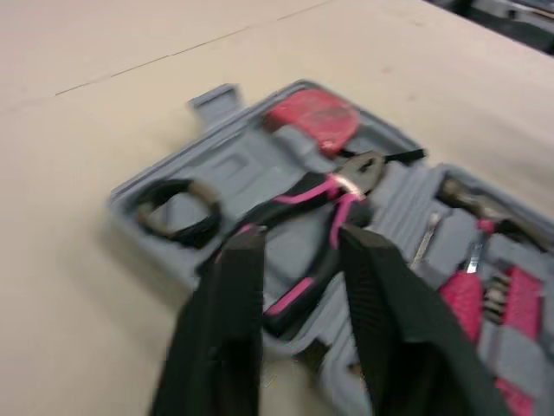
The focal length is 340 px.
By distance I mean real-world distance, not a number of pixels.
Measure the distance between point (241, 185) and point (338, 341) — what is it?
0.101 metres

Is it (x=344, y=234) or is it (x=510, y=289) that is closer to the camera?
(x=344, y=234)

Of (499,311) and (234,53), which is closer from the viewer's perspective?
(499,311)

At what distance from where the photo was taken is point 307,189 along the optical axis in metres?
0.196

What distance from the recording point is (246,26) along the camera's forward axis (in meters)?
0.368

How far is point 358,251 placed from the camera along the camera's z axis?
0.080 meters

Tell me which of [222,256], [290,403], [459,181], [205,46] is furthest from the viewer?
[205,46]

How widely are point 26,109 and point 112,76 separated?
0.219ft

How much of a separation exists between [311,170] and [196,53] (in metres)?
0.179

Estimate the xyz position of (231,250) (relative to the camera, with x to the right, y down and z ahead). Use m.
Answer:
(-0.010, 0.010, 0.080)

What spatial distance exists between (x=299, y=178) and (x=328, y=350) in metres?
0.104

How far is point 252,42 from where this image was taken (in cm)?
34.5

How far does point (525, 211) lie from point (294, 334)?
191mm

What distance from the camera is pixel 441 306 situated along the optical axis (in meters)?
0.063

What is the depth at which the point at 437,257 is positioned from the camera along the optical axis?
0.617ft

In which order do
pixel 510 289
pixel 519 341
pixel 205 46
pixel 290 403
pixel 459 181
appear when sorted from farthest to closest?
pixel 205 46 > pixel 459 181 > pixel 510 289 > pixel 519 341 > pixel 290 403

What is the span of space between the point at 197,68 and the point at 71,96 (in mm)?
103

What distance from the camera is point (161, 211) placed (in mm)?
178

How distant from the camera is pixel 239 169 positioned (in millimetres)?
207

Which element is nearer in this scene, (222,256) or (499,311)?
(222,256)

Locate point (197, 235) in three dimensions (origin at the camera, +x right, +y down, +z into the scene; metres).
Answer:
(-0.038, 0.013, 0.167)

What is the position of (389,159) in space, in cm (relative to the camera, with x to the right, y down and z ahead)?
(8.1, -3.5, 24.2)

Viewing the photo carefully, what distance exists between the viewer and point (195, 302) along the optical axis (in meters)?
0.067
